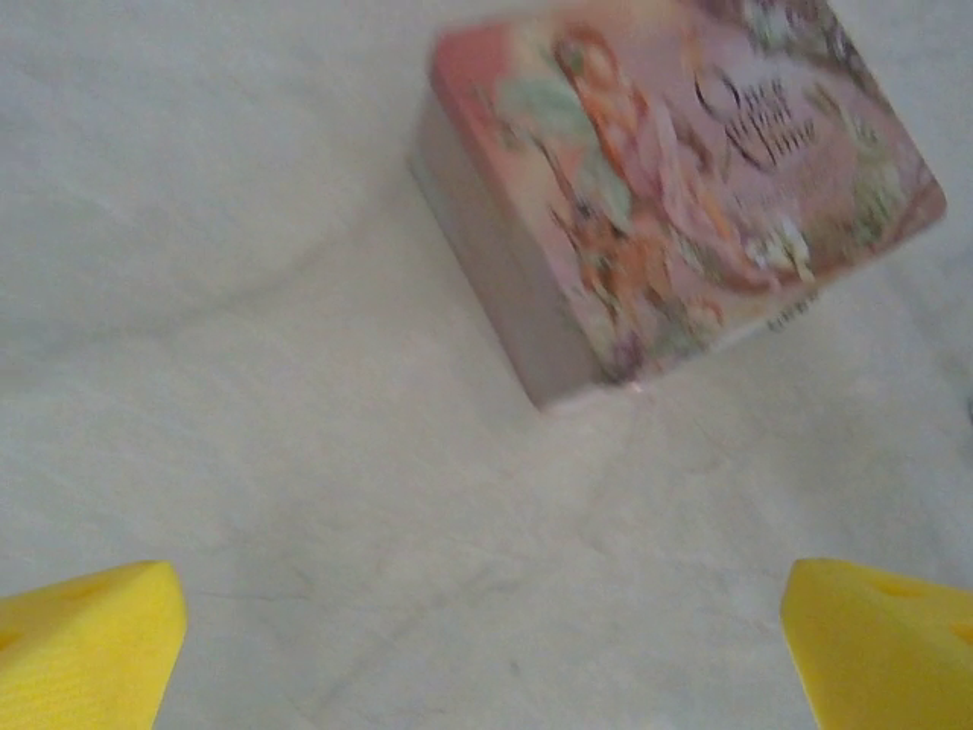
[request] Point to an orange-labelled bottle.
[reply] orange-labelled bottle not visible
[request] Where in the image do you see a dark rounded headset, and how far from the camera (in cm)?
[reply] dark rounded headset not visible
[request] Where in the image can you see the tin?
[reply] (669, 228)
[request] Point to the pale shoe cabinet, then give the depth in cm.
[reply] not in the image
